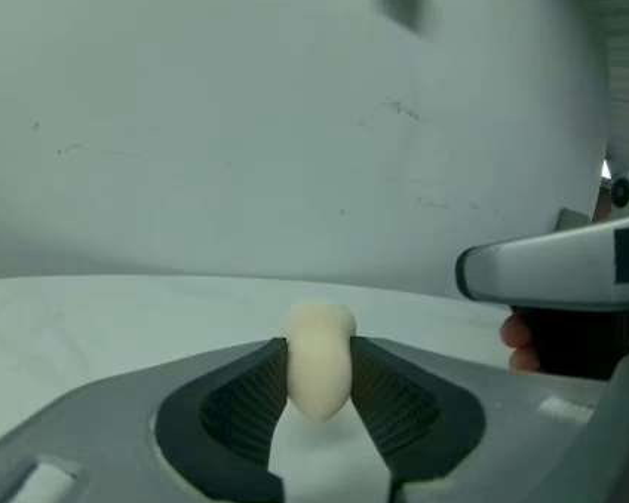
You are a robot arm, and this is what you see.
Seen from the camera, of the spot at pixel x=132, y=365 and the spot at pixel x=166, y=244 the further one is the spot at pixel x=166, y=244.
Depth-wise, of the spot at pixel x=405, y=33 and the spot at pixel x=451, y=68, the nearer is the spot at pixel x=405, y=33.
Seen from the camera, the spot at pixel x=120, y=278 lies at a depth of 0.278 m.
